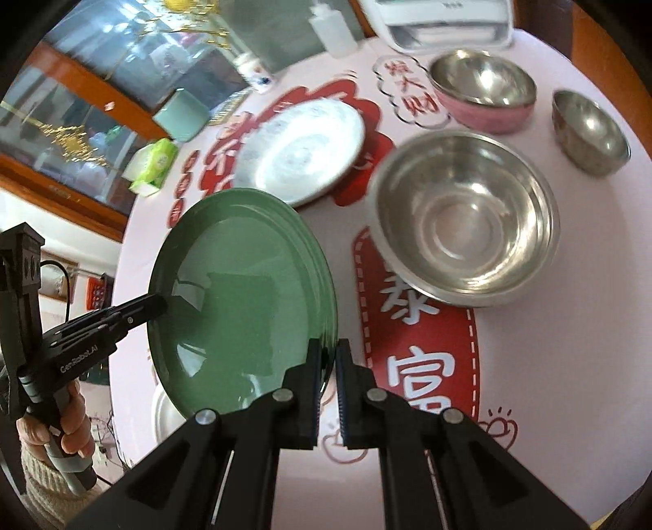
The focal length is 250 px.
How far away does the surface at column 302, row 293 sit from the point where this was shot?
about 0.140 m
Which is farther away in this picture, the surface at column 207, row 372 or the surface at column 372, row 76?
the surface at column 372, row 76
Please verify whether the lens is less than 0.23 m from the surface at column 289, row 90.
no
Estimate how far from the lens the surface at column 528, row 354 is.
about 0.148 m
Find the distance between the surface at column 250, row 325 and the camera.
about 0.155 m
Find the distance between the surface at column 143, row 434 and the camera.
about 0.313 m
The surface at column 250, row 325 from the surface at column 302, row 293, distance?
about 0.045 m
